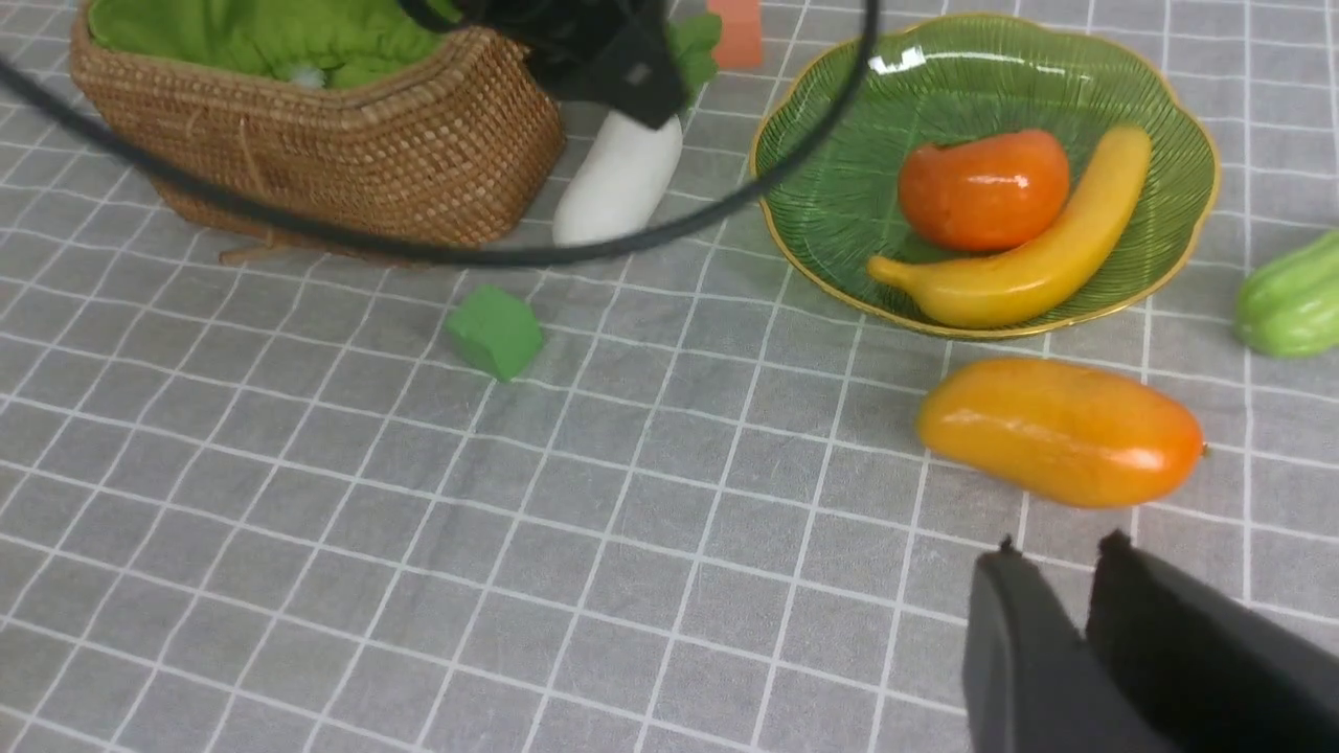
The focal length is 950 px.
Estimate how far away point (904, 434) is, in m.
0.486
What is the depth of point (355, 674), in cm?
45.1
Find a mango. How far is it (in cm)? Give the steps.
Position in the image: (1061, 431)
Endpoints: (1041, 496), (1084, 366)
Size in pixels = √((1084 - 1041)² + (496 - 366)²) = 137 px
Physical size ≈ 6.2 cm
Depth = focal length · physical size / size in pixels = 950 · 6.2 / 137 = 43.0 cm
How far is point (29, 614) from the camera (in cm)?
49.3
